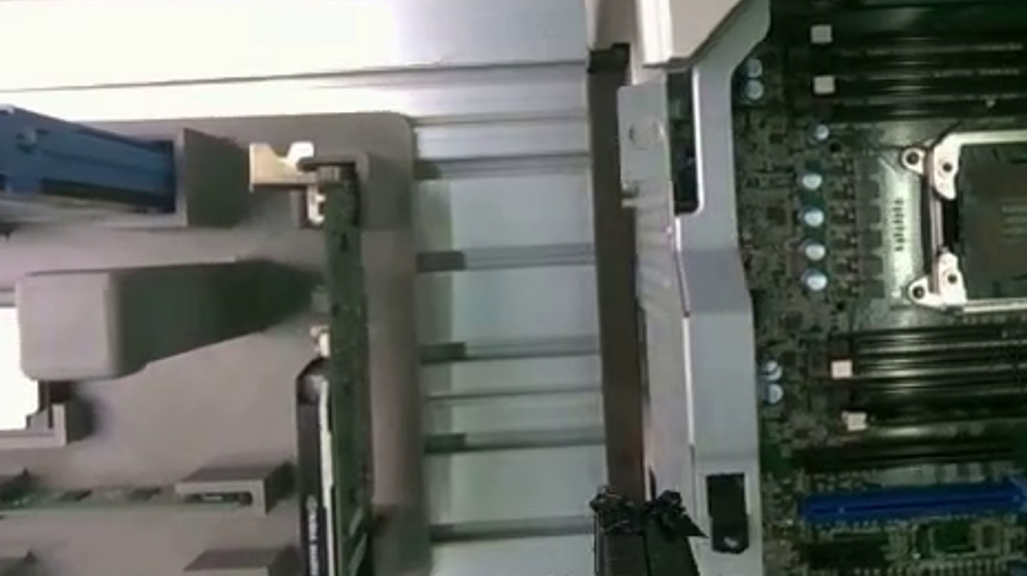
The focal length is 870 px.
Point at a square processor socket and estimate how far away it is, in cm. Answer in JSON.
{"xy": [1023, 204], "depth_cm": 36.4}
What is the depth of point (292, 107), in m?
0.37
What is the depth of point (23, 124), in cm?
24.0
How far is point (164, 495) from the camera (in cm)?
35.5
